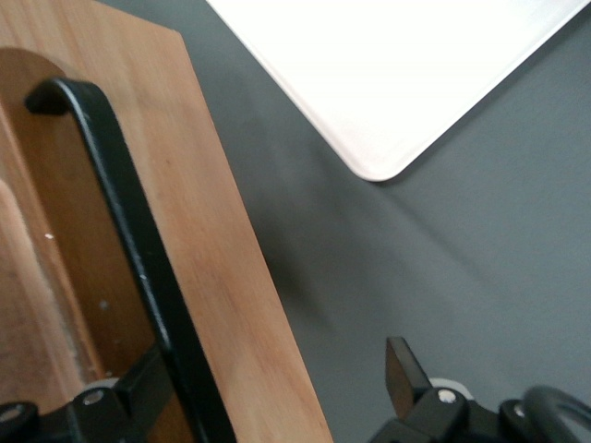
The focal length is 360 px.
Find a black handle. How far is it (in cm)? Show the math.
Position in the image: (58, 96)
Endpoints: (54, 78), (231, 426)
Apparent span = sqrt((231 - 54)^2 + (426 - 78)^2) = 390 px
True span ≈ 13.5 cm
Depth = focal length * true span / apparent span = 360 * 13.5 / 390 = 12.5 cm
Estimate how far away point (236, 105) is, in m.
0.406
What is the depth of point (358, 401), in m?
0.404
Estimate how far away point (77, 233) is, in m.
0.149
